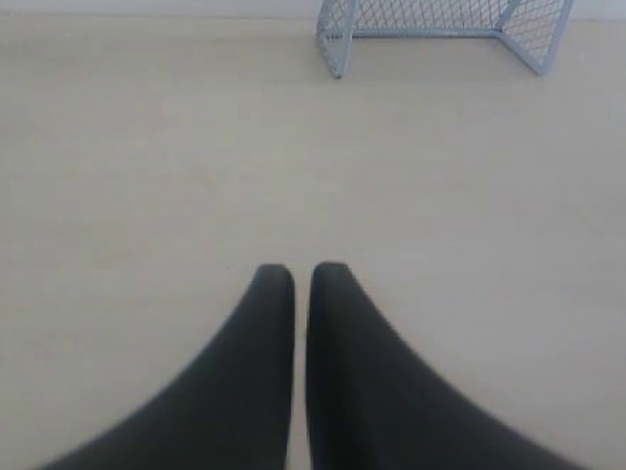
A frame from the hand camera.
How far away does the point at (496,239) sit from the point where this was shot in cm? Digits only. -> 43.4
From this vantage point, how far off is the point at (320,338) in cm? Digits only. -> 9.7
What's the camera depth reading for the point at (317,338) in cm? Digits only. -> 10.0
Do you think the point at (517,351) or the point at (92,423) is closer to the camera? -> point at (92,423)
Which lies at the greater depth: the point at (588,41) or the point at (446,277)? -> point at (588,41)
